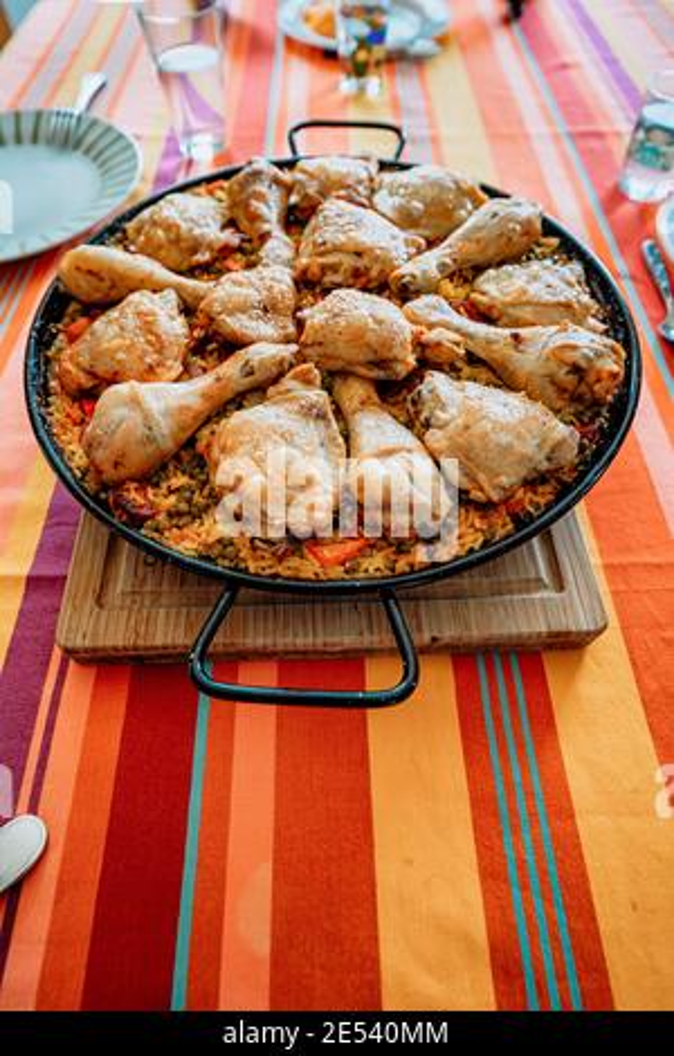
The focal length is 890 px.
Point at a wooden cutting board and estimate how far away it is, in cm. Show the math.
Location: (308, 627)
Opposite edges: (61, 610), (600, 601)
Apparent span = √((600 - 61)² + (610 - 601)²) = 539 px
True span ≈ 35.0 cm
Distance from the camera = focal length × true span / apparent span = 890 × 35.0 / 539 = 57.8 cm
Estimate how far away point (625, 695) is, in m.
0.56
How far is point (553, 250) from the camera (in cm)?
70.2
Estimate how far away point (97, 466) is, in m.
0.56
